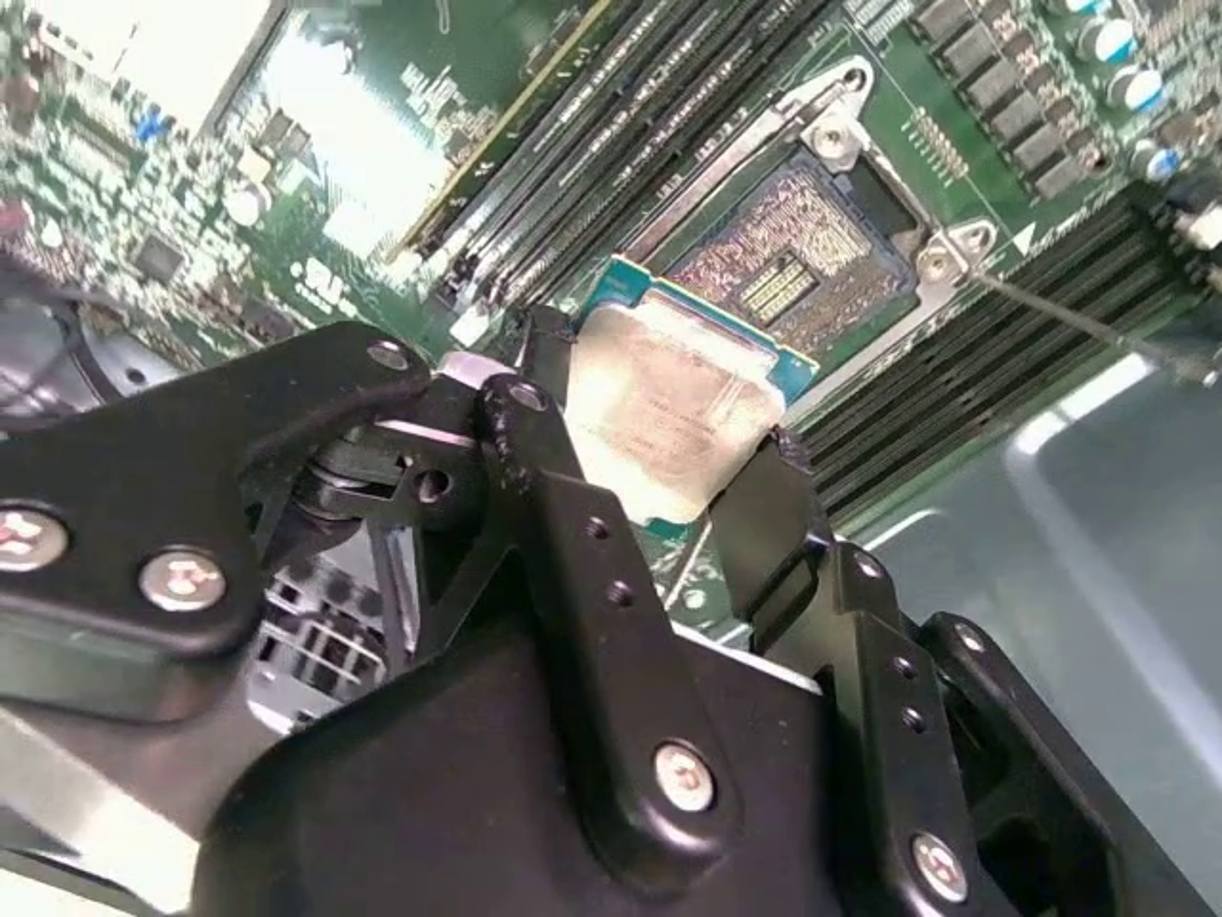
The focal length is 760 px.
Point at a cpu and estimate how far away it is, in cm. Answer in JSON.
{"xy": [667, 402], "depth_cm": 14.3}
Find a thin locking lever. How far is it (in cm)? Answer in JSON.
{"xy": [1047, 306], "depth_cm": 21.2}
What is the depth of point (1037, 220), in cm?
20.0
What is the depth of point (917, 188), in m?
0.20
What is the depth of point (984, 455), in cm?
24.2
